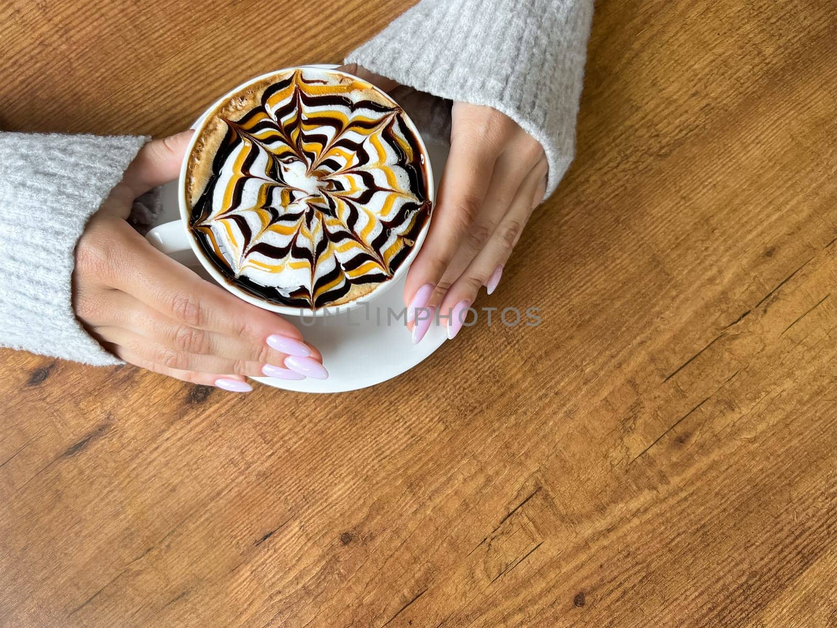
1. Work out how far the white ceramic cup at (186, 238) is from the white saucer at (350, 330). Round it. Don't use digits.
Nine centimetres
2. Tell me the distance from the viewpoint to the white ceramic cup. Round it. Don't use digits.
Thirty-two centimetres
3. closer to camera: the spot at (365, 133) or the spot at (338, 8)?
The spot at (365, 133)
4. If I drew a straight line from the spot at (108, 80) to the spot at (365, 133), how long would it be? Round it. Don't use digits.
Seventeen centimetres
